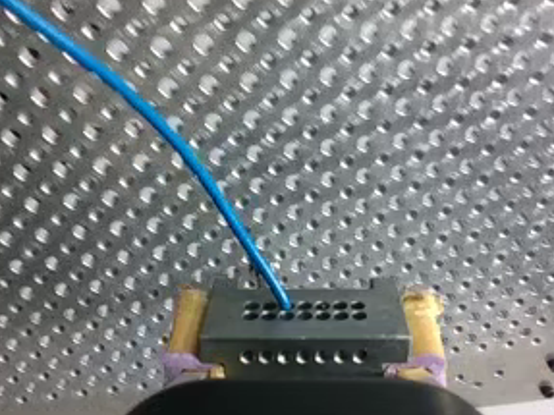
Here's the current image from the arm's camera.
Question: Looking at this photo, is point 543,70 or point 375,244 farther from where the picture was taken?
Answer: point 375,244

Question: Is point 109,408 nearer the camera than point 101,234 is? Return a boolean.
Answer: false

Question: What's the camera depth reading for point 107,193, in cm?
Answer: 32.0

